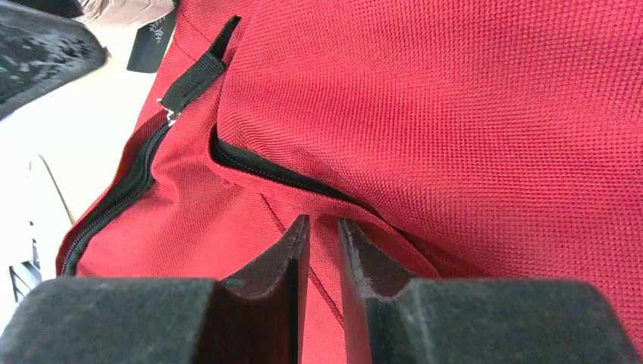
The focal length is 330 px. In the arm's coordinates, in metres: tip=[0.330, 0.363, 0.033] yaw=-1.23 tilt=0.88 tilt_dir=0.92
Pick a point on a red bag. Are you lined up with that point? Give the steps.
Red bag: at (431, 119)
Spot straight below the gripper: (324, 221)
Error right in the image ≈ 0.053 m
Error up in the image ≈ 0.045 m
Image right, in the arm's axes = (cos(yaw), sin(yaw)) = (cos(-1.23), sin(-1.23)) = (0.334, -0.942)
Image up, in the arm's axes = (-sin(yaw), cos(yaw)) = (0.942, 0.334)
Move = error right · image right + error up · image up = 0.053 · (0.334, -0.942) + 0.045 · (0.942, 0.334) = (0.060, -0.035) m
Target = tip + move = (0.330, 0.363) + (0.060, -0.035) = (0.390, 0.328) m
Distance to move = √(0.060² + (-0.035)²) = 0.069 m
Lined up (within 0.02 m)? 0.069 ≥ 0.02, so no
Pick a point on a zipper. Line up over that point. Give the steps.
Zipper: at (190, 85)
Spot straight below the gripper: (324, 221)
Error right in the image ≈ -0.053 m
Error up in the image ≈ 0.060 m
Image right, in the arm's axes = (cos(yaw), sin(yaw)) = (cos(-1.23), sin(-1.23)) = (0.334, -0.942)
Image up, in the arm's axes = (-sin(yaw), cos(yaw)) = (0.942, 0.334)
Move = error right · image right + error up · image up = -0.053 · (0.334, -0.942) + 0.060 · (0.942, 0.334) = (0.039, 0.070) m
Target = tip + move = (0.330, 0.363) + (0.039, 0.070) = (0.369, 0.433) m
Distance to move = √(0.039² + 0.070²) = 0.080 m
Lined up already (within 0.02 m)? 0.080 ≥ 0.02, so no
